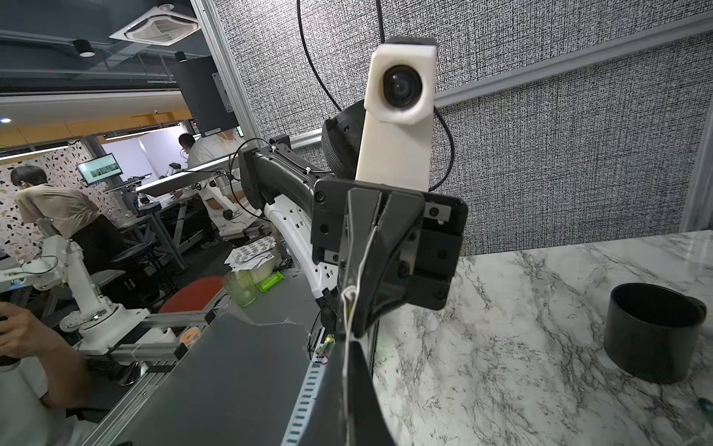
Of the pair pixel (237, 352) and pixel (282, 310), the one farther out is pixel (282, 310).
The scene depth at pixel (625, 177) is 23.7 inches.
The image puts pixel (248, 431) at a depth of 17.9 inches.
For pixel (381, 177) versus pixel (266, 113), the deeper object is pixel (266, 113).
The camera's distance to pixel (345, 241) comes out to 5.7 inches.
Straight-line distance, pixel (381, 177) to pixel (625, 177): 31.1 inches.
